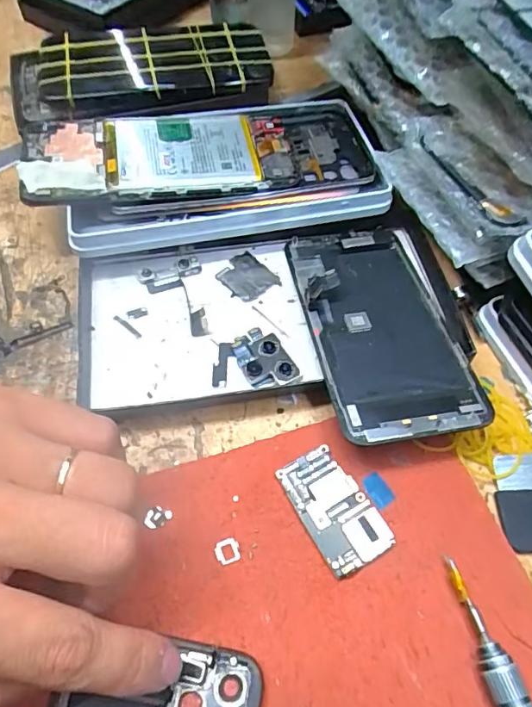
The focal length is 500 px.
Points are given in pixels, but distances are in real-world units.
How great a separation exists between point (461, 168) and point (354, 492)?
0.158 meters

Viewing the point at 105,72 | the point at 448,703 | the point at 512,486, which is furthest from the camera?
the point at 105,72

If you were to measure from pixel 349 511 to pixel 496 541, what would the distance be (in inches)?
2.44

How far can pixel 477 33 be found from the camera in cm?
20.7

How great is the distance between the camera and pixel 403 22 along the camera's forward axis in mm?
244

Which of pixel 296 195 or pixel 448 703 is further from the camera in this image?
pixel 296 195

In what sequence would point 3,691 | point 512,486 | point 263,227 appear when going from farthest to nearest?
point 263,227
point 512,486
point 3,691

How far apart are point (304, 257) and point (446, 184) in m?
0.083

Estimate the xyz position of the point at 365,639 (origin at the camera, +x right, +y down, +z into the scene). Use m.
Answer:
(0.038, 0.109, 0.190)

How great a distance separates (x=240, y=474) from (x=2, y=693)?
111mm

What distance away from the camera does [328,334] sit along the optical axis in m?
0.246

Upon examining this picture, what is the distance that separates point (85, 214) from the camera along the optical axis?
27.4 cm

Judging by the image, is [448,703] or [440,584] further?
[440,584]

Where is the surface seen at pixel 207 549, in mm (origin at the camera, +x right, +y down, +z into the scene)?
(-24, 81, 206)

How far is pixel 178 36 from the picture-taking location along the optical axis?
350 mm

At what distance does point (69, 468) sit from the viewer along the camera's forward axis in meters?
0.158

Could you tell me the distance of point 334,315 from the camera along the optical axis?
0.252m

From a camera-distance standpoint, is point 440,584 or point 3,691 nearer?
point 3,691

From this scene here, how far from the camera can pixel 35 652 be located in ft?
0.443

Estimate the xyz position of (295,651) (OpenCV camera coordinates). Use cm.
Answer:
(1.1, 11.3, 18.8)

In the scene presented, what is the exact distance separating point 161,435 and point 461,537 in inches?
5.53

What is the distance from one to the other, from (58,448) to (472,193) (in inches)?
8.10

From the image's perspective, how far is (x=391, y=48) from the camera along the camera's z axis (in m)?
0.253
